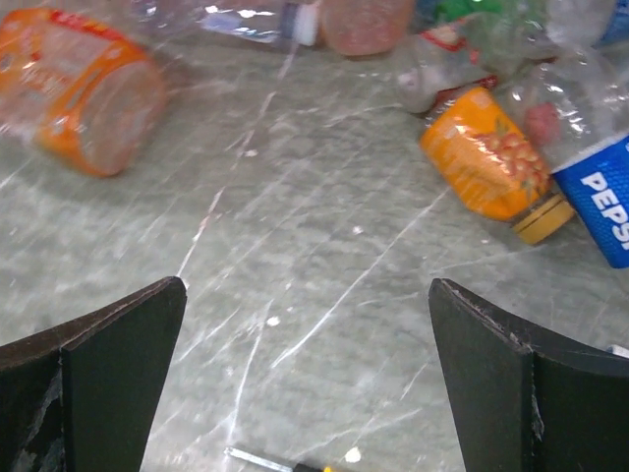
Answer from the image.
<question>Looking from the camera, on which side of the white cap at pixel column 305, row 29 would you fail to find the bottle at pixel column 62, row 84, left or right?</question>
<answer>right</answer>
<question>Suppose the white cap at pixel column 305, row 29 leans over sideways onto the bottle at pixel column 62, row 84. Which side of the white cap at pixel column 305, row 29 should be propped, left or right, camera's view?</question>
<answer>left</answer>
